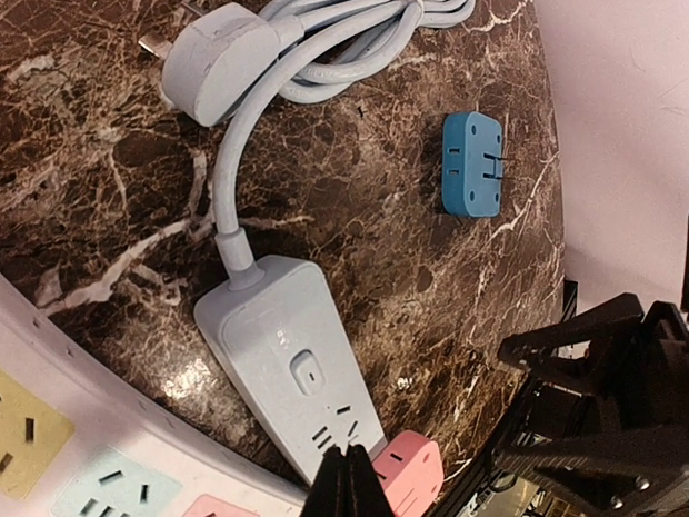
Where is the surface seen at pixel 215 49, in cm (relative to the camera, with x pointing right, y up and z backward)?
(-3.2, 5.3, -8.2)

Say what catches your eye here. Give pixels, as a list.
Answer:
- coiled cable (358, 29)

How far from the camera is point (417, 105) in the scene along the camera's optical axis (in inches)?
7.68

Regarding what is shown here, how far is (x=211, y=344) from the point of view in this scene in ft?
0.389

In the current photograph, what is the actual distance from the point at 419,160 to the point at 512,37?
19.1cm

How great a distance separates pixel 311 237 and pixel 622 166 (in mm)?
447

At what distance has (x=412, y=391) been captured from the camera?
9.25 inches

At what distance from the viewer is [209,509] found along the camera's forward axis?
0.353ft

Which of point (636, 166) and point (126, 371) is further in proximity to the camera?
point (636, 166)

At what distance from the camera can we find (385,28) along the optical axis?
143 mm

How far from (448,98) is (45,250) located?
22.1 cm

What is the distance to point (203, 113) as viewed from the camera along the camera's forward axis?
0.317 ft

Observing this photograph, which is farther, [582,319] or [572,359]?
[572,359]

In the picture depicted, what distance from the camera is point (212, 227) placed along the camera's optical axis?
129 millimetres

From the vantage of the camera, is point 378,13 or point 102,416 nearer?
point 102,416

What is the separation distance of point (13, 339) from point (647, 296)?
2.156 feet

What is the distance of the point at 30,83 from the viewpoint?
0.255 ft

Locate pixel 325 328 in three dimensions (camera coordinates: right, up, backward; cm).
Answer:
(-0.7, -2.5, -13.6)
